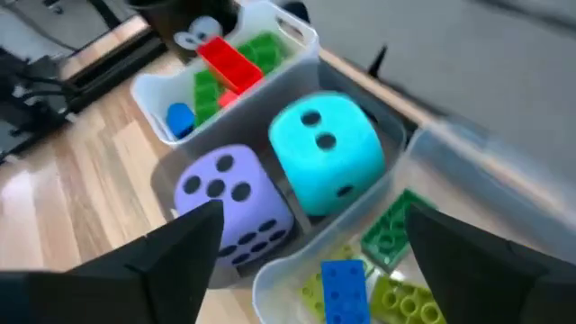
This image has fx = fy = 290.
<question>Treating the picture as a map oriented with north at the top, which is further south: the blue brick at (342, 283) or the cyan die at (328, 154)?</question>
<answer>the blue brick</answer>
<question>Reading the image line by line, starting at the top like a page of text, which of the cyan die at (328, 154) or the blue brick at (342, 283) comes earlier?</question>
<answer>the cyan die</answer>
